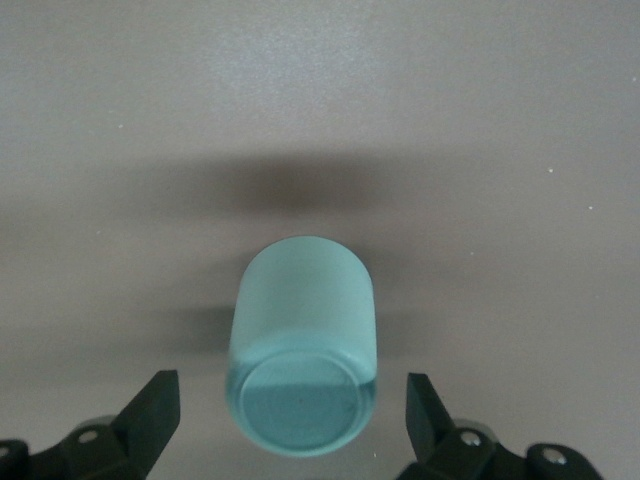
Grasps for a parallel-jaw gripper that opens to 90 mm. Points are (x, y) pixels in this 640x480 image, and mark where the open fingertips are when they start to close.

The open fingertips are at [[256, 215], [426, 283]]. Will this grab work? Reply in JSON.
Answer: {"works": false, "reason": "misses"}

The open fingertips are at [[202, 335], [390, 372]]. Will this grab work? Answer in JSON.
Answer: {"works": true}

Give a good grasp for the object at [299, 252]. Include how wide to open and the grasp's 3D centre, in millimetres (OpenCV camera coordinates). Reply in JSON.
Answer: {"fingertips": [[206, 337], [395, 346]], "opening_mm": 81, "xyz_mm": [-9, 43, 166]}

